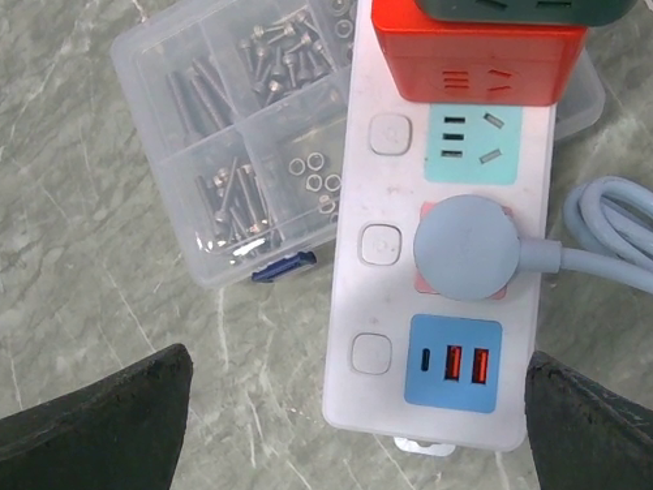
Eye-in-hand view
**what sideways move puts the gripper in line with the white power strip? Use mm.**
Right by 8 mm

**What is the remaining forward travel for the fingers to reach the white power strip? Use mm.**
Around 84 mm

